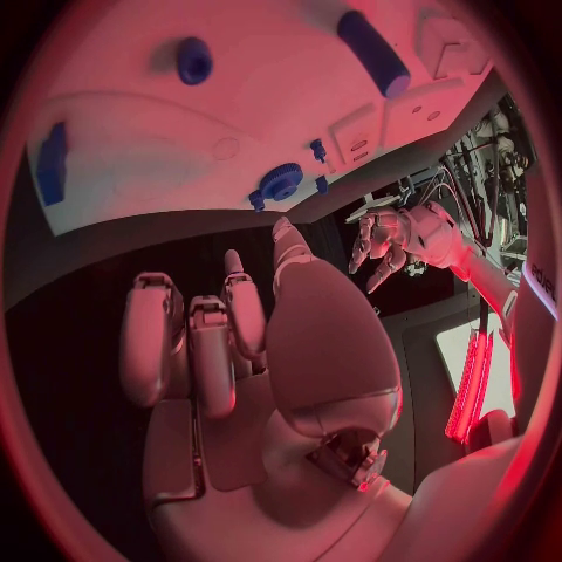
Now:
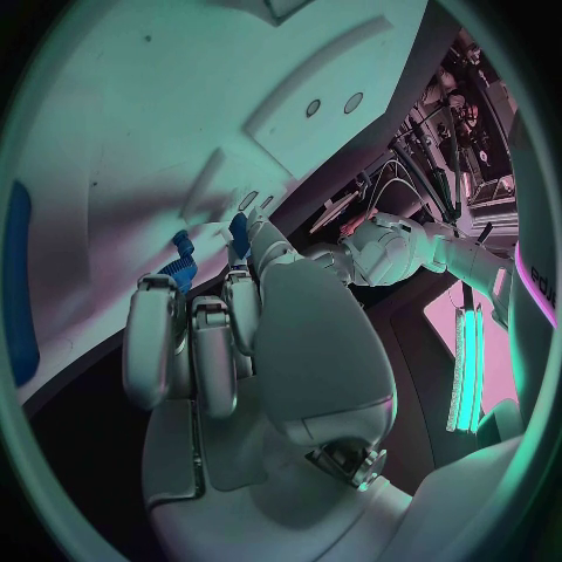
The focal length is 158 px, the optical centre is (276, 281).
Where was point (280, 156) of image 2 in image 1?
[390, 127]
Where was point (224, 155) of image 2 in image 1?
[375, 108]
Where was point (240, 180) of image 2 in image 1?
[369, 128]
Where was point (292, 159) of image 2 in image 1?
[391, 133]
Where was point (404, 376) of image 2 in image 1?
[404, 392]
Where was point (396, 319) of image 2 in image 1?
[408, 335]
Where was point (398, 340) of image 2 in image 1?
[406, 356]
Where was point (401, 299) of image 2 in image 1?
[416, 318]
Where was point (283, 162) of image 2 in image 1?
[388, 132]
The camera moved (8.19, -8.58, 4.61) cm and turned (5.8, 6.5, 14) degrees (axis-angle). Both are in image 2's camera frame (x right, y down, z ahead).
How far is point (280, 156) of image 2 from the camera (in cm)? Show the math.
Same point in image 1: (390, 127)
Lens distortion: too large to triangulate
Depth by eye ≈ 11.2 cm
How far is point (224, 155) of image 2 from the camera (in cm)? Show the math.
Same point in image 1: (375, 108)
Lens distortion: too large to triangulate
Depth by eye ≈ 7.9 cm
